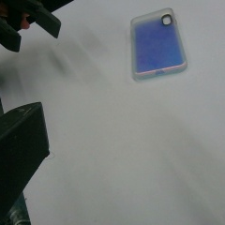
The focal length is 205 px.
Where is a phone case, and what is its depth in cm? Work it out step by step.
Pixel: (157, 44)
Endpoints: (131, 49), (179, 38)
Size in pixels = sqrt((179 - 131)^2 + (49 - 38)^2) = 49 px
Physical size: about 7.5 cm
Distance from the camera = focal length * physical size / size in pixels = 205 * 7.5 / 49 = 31.4 cm
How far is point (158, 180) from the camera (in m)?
0.189
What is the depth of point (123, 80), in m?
0.284
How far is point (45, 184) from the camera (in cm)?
21.9
